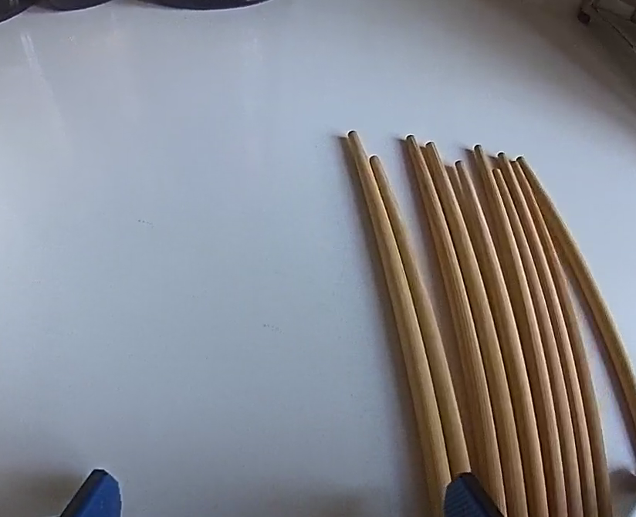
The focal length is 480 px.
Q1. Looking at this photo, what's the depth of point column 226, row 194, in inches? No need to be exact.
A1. 7in

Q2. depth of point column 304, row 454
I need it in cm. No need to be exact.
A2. 13cm

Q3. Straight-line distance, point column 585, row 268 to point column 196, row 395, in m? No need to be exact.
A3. 0.16m

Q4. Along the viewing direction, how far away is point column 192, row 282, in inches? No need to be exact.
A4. 6in

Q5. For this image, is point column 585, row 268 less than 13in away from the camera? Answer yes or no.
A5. yes

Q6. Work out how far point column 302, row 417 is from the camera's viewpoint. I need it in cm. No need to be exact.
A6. 13cm

